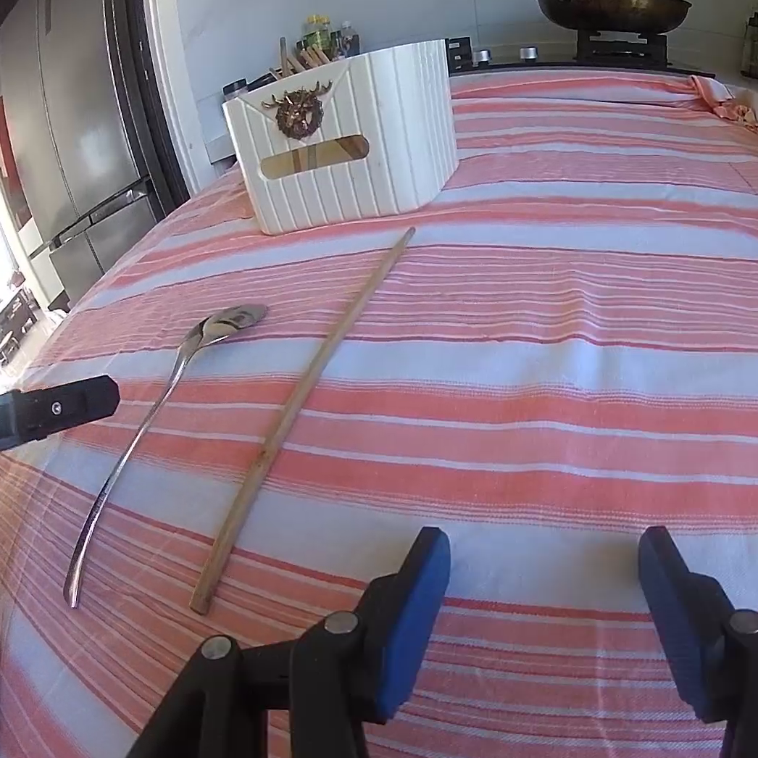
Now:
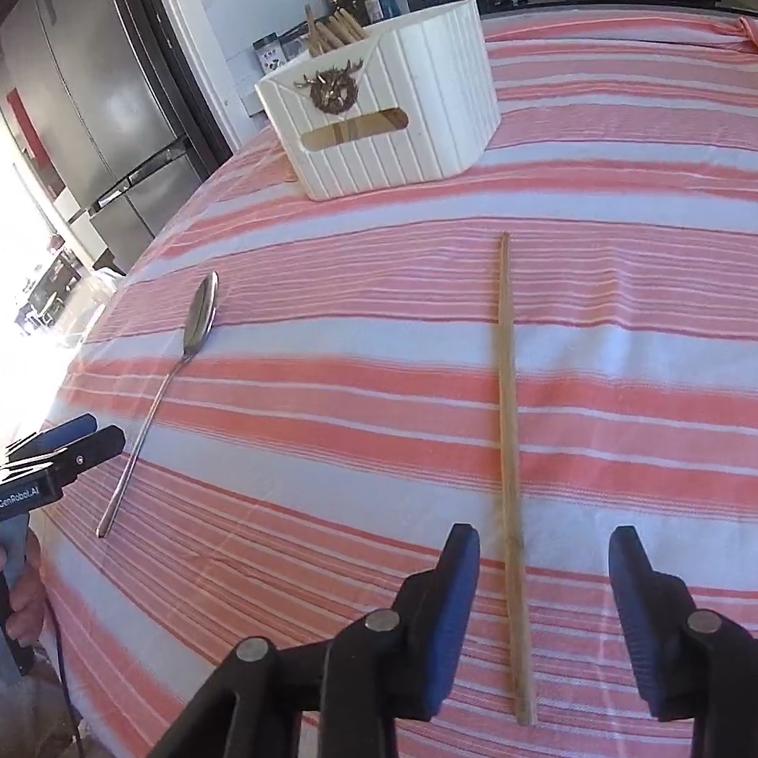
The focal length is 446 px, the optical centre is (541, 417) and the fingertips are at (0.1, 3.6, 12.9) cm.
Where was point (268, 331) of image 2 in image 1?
[212, 353]
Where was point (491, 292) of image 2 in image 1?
[448, 312]
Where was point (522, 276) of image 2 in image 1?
[481, 297]
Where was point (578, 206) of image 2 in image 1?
[538, 236]
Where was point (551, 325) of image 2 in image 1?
[514, 342]
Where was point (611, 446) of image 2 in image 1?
[590, 461]
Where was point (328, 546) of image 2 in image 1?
[285, 593]
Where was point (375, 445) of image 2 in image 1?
[325, 468]
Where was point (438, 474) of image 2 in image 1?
[398, 500]
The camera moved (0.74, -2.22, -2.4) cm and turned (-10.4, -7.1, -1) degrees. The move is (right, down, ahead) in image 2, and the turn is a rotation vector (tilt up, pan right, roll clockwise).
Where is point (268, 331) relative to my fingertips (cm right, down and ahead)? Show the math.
Same point in image 1: (212, 353)
Lens distortion: large, but it has little effect on this depth
Without the rotation = (212, 353) rotated by (10.4, 7.1, 1) degrees = (281, 271)
Parallax in y = 271 - 331 = -60 px
Pixels from centre = 271 - 417 = -146 px
Depth = (focal length × move down - pixels from centre × move ahead) / parallax = (446 × (-2.22) - (-146) × (-2.4)) / (-60) = (-990.12 - 350.4) / (-60) = -1340.52 / (-60) = 22.3 cm
Right of the camera ≈ -16.0 cm
Down from the camera ≈ -5.1 cm
Offset = (right, down, depth) - fingertips = (-16.0, -5.1, 22.3) - (0.1, 3.6, 12.9) = (-16.1, -8.7, 9.4) cm
Between the fingers? no
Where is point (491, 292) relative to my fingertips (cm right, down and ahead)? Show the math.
Same point in image 1: (448, 312)
Lens distortion: small
Without the rotation = (448, 312) rotated by (10.4, 7.1, 1) degrees = (503, 223)
Parallax in y = 223 - 292 = -69 px
Pixels from centre = 223 - 417 = -194 px
Depth = (focal length × move down - pixels from centre × move ahead) / parallax = (446 × (-2.22) - (-194) × (-2.4)) / (-69) = (-990.12 - 465.6) / (-69) = -1455.72 / (-69) = 21.1 cm
Right of the camera ≈ -2.4 cm
Down from the camera ≈ -6.2 cm
Offset = (right, down, depth) - fingertips = (-2.4, -6.2, 21.1) - (0.1, 3.6, 12.9) = (-2.5, -9.8, 8.2) cm
Between the fingers? no
